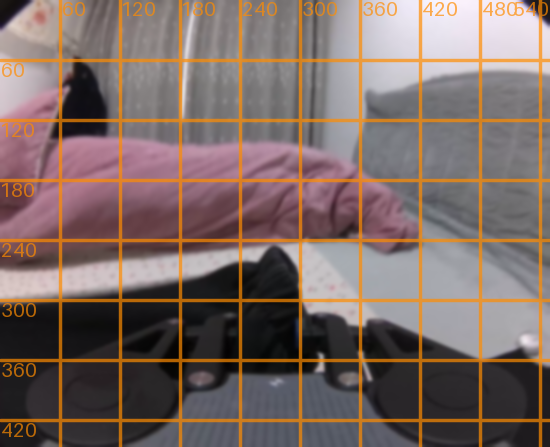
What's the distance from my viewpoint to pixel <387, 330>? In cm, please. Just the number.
8.2
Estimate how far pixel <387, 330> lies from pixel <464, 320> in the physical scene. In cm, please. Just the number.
39.2
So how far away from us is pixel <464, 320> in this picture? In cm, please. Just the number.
33.7
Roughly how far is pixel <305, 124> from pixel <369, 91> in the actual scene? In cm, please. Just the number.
92.5
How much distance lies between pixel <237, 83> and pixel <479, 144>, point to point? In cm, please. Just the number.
196.4
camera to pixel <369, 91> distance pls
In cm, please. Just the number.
130.7
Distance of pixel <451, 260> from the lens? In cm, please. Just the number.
55.5
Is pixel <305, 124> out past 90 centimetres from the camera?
Yes.
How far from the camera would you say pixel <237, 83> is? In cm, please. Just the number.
190.4
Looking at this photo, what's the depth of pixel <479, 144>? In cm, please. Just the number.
62.9
